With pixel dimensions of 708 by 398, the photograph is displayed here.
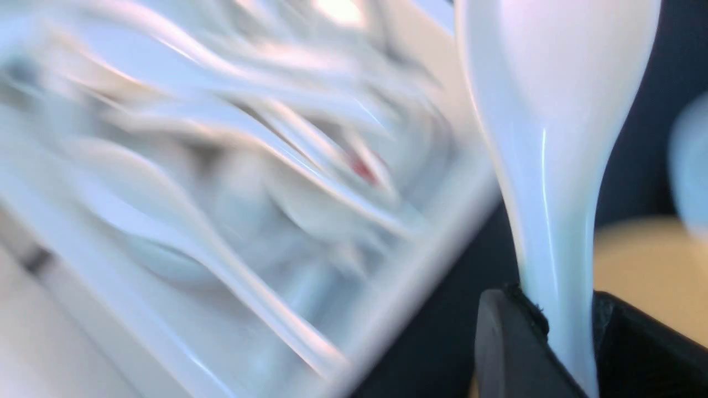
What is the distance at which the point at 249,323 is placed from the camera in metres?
0.258

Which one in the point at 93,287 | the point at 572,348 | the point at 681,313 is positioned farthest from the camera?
the point at 681,313

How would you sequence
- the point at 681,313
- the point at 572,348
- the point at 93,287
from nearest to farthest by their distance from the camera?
the point at 572,348 < the point at 93,287 < the point at 681,313

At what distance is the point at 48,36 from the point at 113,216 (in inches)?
3.89

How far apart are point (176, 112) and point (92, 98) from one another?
0.146ft

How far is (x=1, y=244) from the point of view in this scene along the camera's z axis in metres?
0.329

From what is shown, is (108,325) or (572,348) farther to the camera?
(108,325)

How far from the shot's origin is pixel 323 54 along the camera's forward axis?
0.272m

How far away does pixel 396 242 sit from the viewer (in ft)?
0.860

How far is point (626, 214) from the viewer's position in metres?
0.332

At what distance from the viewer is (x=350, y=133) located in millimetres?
279

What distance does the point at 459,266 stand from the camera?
0.329 metres

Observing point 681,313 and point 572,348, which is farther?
point 681,313

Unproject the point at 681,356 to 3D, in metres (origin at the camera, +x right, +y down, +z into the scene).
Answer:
(0.056, 0.026, 0.087)

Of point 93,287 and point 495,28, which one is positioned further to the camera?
point 93,287

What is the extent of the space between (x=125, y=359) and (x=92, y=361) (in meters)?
0.020

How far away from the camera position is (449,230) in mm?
253

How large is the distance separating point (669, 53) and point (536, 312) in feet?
1.086

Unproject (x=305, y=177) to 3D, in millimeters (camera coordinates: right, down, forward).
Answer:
(-28, -15, 274)

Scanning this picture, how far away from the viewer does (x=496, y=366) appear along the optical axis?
99mm

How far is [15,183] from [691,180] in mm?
398

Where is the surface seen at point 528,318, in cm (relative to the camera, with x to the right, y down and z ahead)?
(3.5, 2.3, 10.1)

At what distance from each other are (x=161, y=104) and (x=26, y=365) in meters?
0.196
